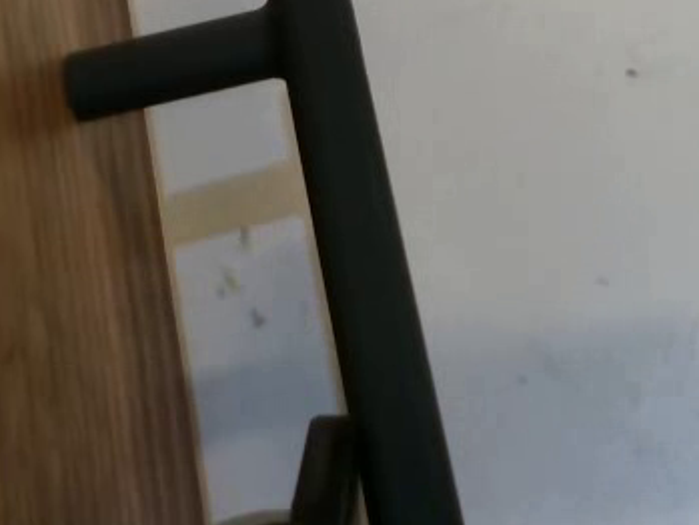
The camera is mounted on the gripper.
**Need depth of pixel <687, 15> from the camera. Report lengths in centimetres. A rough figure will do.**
Depth: 28 centimetres.

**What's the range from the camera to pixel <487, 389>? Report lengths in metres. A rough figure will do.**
Maybe 0.26 metres.

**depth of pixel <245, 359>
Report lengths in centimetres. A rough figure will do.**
28 centimetres, roughly.

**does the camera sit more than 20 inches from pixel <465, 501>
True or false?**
False

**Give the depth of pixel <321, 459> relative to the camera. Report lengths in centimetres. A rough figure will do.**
Roughly 17 centimetres.

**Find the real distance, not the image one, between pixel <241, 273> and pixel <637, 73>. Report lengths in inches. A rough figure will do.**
roughly 4 inches

